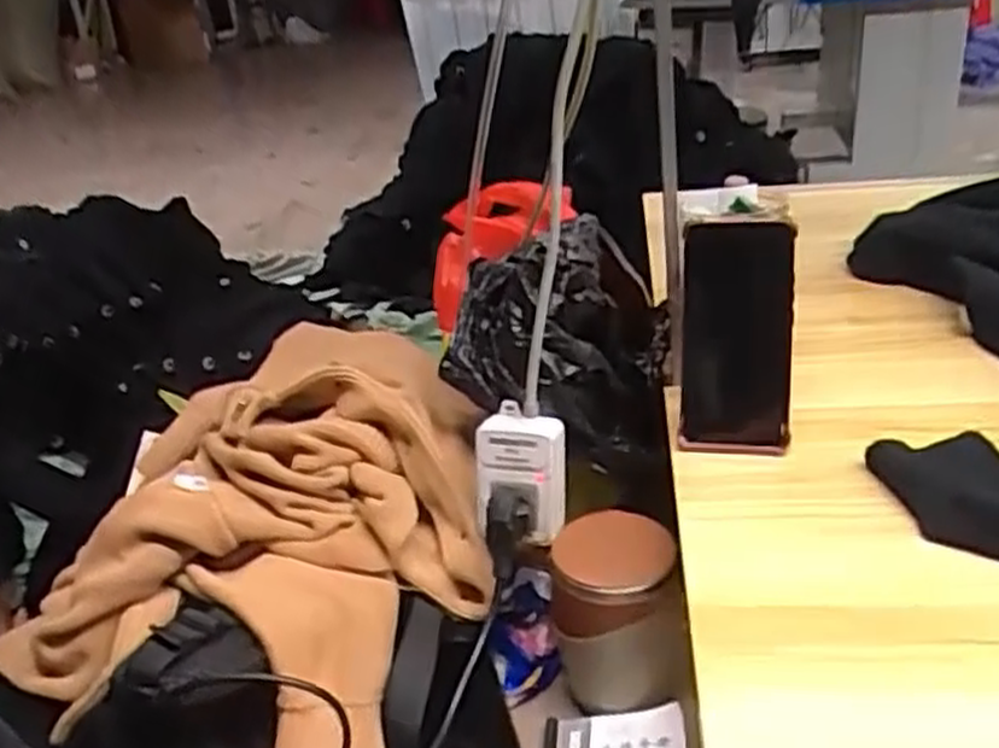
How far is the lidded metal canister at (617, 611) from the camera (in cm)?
67.8
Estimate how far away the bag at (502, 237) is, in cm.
103.1
